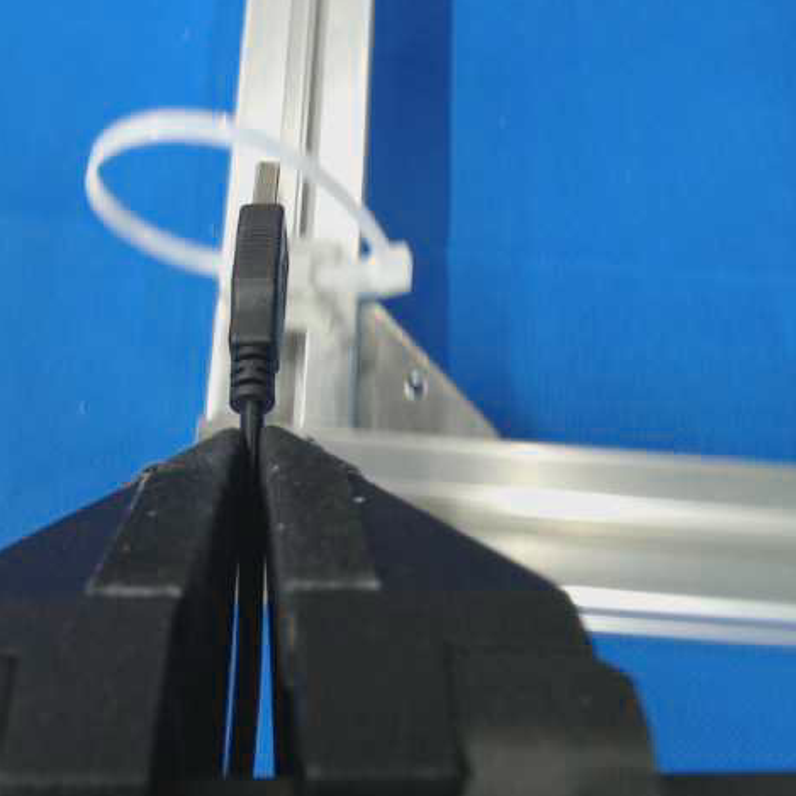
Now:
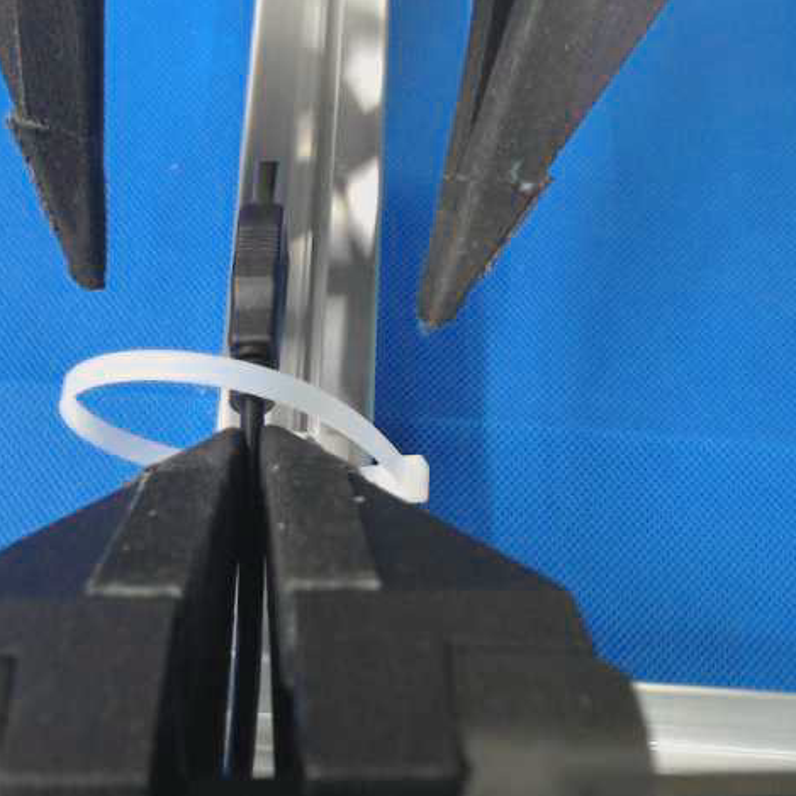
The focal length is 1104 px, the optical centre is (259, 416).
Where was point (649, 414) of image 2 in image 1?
[618, 252]
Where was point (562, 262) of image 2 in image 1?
[541, 121]
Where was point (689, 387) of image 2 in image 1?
[656, 229]
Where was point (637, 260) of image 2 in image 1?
[609, 120]
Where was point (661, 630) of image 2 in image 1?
[627, 435]
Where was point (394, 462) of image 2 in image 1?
[383, 248]
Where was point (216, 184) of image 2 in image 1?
[223, 53]
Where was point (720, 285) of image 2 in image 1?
[685, 142]
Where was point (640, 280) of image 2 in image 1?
[612, 137]
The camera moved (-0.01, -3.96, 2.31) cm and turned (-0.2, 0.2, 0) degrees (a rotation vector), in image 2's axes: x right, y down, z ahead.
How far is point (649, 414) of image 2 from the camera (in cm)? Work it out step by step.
Same point in image 1: (618, 252)
Lens distortion: small
Corrected for the turn = (618, 252) rotated by (0.2, -0.2, 0) degrees = (614, 248)
Disparity in y = 248 − 414 = -166 px
Pixels from centre = 248 − 416 = -168 px
Depth = (focal length × move down − pixels from centre × move ahead) / disparity = (1104 × (-3.96) − (-168) × 2.31) / (-166) = (-4371.84 − (-388.08)) / (-166) = -3983.76 / (-166) = 24.0 cm
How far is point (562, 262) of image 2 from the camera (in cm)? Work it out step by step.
Same point in image 1: (541, 121)
Lens distortion: small
Corrected for the turn = (541, 121) rotated by (0.2, -0.2, 0) degrees = (537, 117)
Disparity in y = 117 − 262 = -145 px
Pixels from centre = 117 − 416 = -299 px
Depth = (focal length × move down − pixels from centre × move ahead) / disparity = (1104 × (-3.96) − (-299) × 2.31) / (-145) = (-4371.84 − (-690.69)) / (-145) = -3681.15 / (-145) = 25.4 cm
